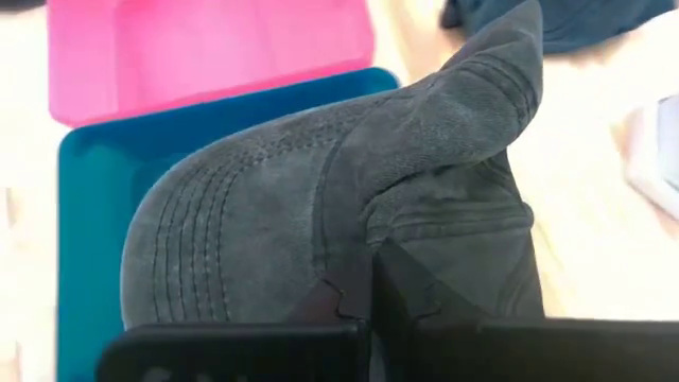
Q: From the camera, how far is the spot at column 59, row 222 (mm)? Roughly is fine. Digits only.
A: 235
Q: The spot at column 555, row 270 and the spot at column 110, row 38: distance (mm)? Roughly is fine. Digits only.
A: 465
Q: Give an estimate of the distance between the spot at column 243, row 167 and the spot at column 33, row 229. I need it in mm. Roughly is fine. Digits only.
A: 299
